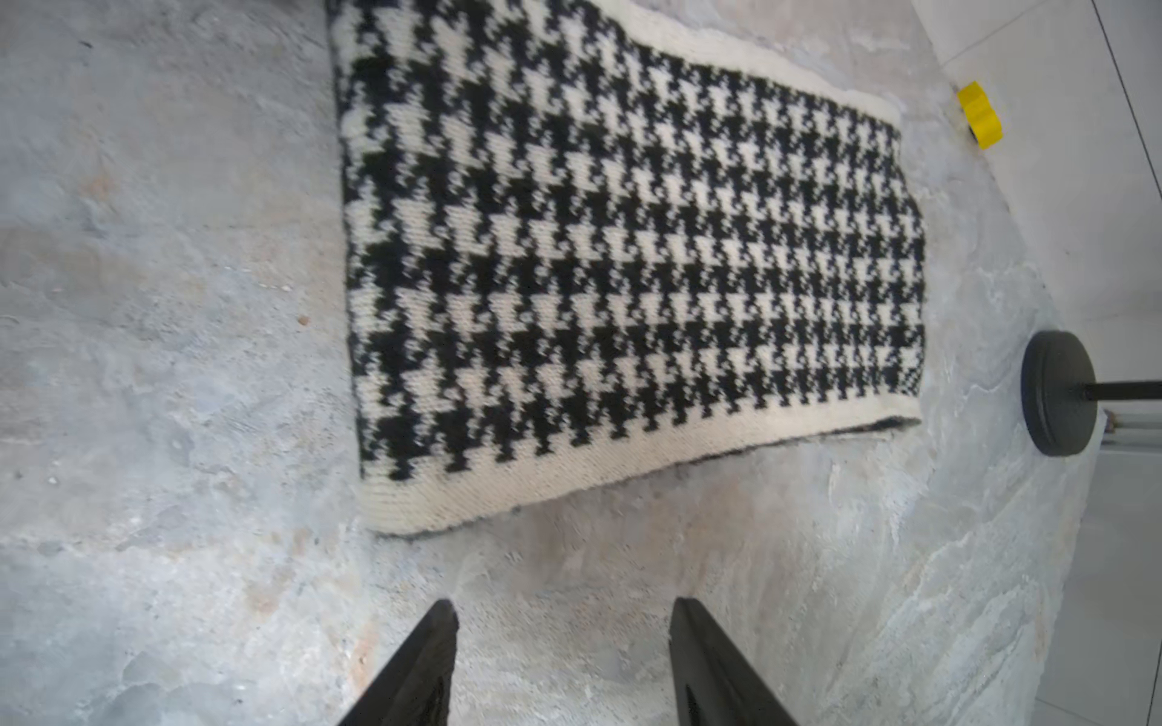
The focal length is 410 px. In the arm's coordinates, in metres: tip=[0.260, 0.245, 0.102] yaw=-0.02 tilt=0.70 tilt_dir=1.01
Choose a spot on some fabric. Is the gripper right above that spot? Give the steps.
Fabric: at (635, 228)
Going straight down, the gripper lands at: (486, 530)
Error right in the image ≈ 0.067 m
Error up in the image ≈ 0.134 m
Image right, in the arm's axes = (cos(yaw), sin(yaw)) = (cos(-0.02), sin(-0.02)) = (1.000, -0.020)
Image up, in the arm's axes = (-sin(yaw), cos(yaw)) = (0.020, 1.000)
Move = error right × image right + error up × image up = 0.067 × (1.000, -0.020) + 0.134 × (0.020, 1.000) = (0.070, 0.133) m
New position = tip + move = (0.260, 0.245) + (0.070, 0.133) = (0.330, 0.378) m
Distance to move = √(0.070² + 0.133²) = 0.150 m
Lined up (within 0.02 m)? 0.150 ≥ 0.02, so no
